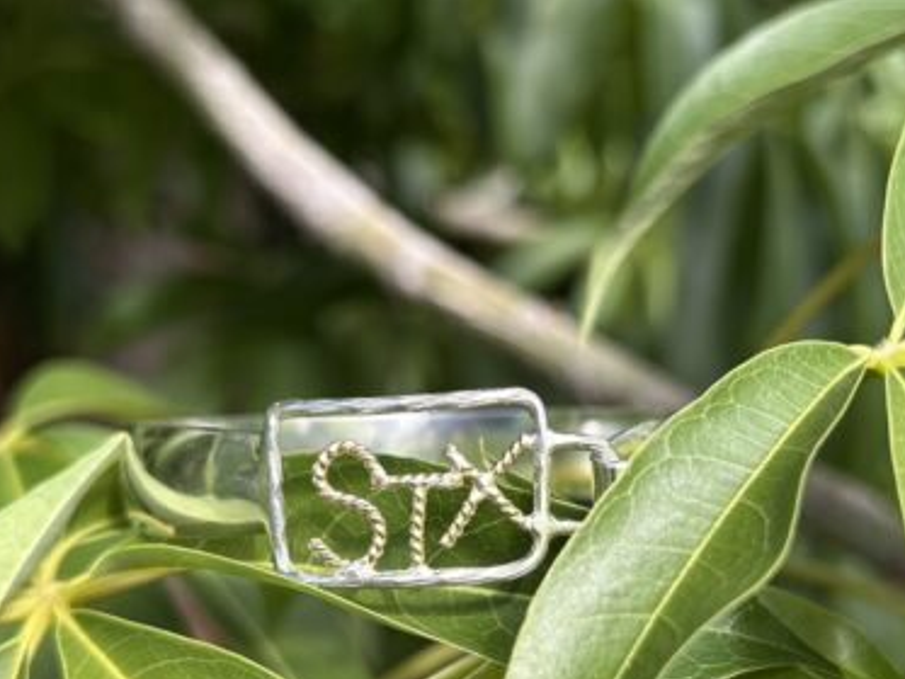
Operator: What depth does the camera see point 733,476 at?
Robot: 0.254 m
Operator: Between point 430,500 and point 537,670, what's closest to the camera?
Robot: point 537,670
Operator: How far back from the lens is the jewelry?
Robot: 0.280 m
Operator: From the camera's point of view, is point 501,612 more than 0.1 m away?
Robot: yes
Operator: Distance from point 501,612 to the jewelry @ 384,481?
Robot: 0.021 m
